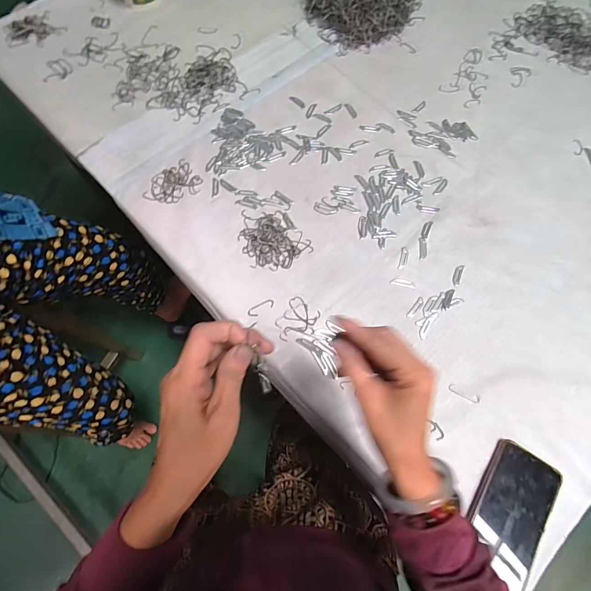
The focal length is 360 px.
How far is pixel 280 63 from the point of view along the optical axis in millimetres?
676

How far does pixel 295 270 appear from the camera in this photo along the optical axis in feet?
1.731

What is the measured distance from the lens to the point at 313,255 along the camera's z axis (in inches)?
21.14

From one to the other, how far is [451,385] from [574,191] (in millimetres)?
401

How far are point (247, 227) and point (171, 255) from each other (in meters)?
0.118

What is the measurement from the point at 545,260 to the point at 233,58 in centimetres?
64.4

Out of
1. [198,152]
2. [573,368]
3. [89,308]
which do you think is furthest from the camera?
[89,308]

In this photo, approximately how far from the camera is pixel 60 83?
0.648 meters

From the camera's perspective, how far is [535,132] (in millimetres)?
640

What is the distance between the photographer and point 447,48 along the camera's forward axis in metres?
0.704

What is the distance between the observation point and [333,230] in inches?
21.75

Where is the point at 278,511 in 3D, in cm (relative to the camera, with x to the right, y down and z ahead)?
(-2.3, 30.5, 50.4)

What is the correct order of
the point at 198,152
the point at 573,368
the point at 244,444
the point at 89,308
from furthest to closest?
the point at 89,308, the point at 244,444, the point at 198,152, the point at 573,368

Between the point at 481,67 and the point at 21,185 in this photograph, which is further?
the point at 21,185

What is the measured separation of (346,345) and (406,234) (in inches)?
12.48

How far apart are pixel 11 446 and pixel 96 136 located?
1.036 meters

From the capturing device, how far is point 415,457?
27.5 centimetres

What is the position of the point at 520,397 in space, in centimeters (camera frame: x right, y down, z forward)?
(29.8, 13.6, 47.3)

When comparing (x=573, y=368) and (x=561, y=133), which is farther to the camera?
(x=561, y=133)

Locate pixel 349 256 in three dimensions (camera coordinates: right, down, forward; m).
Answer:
(0.081, -0.058, 0.540)

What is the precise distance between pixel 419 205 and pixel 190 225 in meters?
0.358

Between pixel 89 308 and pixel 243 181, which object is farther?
pixel 89 308

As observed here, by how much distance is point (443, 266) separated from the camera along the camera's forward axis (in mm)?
536
